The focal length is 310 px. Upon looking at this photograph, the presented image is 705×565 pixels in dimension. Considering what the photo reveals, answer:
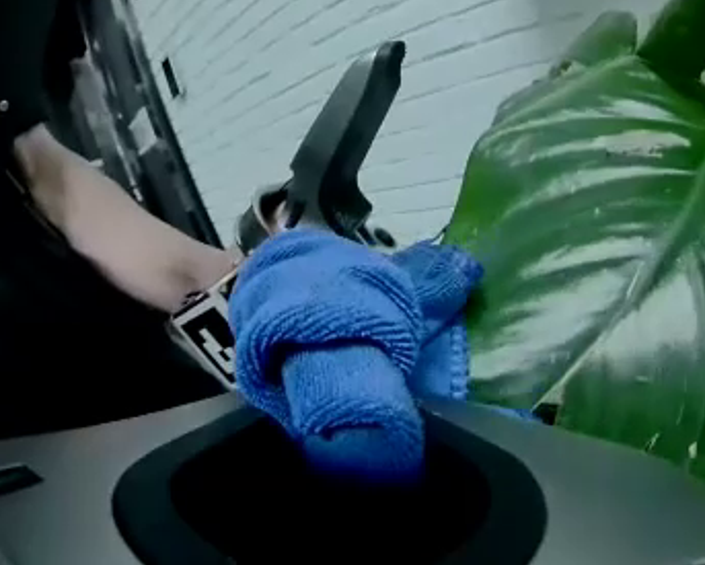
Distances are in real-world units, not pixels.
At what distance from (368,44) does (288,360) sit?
2.434 ft

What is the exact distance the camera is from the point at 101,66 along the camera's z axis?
133.7 centimetres

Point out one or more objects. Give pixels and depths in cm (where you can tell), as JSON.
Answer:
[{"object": "bright blue cloth", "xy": [336, 350], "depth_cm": 7.8}, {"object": "large glossy leaf", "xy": [685, 280]}]

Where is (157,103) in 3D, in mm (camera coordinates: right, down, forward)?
(-816, -718, 1015)

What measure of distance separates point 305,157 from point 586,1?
2.082ft

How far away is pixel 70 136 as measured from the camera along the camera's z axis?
2022 millimetres

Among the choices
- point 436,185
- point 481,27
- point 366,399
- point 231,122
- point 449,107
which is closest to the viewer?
point 366,399

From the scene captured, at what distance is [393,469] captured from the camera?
0.238 feet

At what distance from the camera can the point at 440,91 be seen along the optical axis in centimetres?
57.0

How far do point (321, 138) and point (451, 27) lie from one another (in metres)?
0.59

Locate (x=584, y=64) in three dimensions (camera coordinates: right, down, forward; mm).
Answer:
(264, -227, 247)

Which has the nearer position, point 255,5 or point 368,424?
point 368,424

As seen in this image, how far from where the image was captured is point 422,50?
53.2 centimetres

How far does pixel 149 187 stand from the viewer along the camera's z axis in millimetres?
1861

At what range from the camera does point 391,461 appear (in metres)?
0.07

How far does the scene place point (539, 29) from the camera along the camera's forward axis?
0.41m

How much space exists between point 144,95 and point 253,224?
1.35 metres

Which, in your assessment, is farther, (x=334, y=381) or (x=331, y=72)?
(x=331, y=72)
